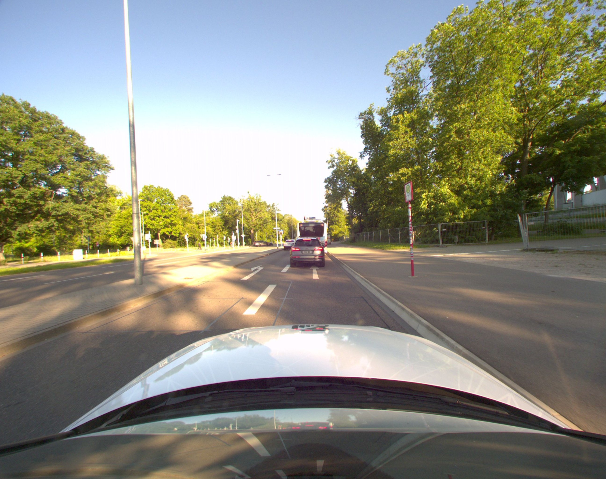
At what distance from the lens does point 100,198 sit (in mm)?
34155

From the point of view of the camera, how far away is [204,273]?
9.64 m

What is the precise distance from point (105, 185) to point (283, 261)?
116 feet

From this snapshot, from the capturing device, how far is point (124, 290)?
6.39 m

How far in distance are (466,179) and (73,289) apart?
28.7m

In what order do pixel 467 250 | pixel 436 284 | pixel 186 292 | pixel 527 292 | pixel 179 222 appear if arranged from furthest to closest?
pixel 179 222 > pixel 467 250 > pixel 186 292 > pixel 436 284 > pixel 527 292

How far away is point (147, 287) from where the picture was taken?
6.80m

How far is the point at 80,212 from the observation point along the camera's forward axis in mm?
29844

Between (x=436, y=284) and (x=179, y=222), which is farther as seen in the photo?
(x=179, y=222)

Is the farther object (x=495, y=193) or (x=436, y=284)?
(x=495, y=193)

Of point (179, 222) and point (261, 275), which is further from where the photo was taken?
point (179, 222)

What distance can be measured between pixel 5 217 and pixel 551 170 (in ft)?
203

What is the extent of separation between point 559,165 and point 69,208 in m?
59.6

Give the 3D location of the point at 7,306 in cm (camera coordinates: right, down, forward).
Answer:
(-725, 162, 550)

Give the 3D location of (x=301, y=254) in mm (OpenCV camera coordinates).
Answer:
(-311, 839, 11687)

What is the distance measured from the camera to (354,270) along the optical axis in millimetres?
9414

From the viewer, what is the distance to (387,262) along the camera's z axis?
1132 centimetres

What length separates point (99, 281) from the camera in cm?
874

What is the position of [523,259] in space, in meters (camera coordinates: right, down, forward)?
(8.93, 0.86, 9.34)

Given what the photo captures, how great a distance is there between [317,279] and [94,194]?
3827 cm

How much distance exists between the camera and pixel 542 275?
6148mm

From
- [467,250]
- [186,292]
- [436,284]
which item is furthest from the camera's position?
[467,250]

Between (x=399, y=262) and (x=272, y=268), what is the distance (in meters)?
6.40
